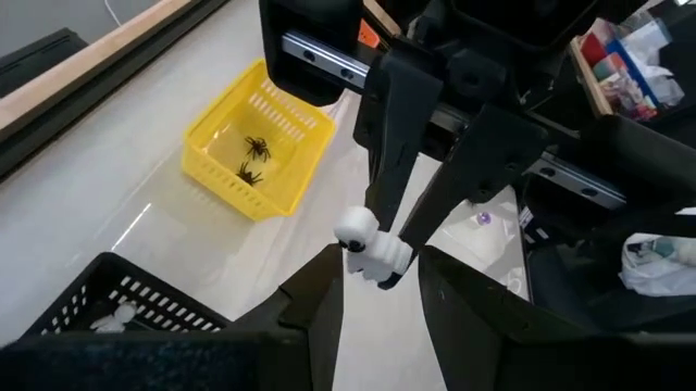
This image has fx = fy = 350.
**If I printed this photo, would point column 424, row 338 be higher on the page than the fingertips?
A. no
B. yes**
A.

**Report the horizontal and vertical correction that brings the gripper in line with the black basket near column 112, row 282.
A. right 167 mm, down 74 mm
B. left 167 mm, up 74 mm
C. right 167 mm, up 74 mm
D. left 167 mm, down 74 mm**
D.

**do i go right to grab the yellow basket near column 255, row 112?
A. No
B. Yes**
A.

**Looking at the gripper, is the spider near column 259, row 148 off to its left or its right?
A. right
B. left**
B.

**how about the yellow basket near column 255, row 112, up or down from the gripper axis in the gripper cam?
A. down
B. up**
B.

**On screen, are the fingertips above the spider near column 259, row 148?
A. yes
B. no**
B.

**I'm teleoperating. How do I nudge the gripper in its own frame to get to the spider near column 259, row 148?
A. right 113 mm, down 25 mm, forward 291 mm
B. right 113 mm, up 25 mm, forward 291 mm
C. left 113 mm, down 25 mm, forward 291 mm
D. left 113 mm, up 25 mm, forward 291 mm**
C.

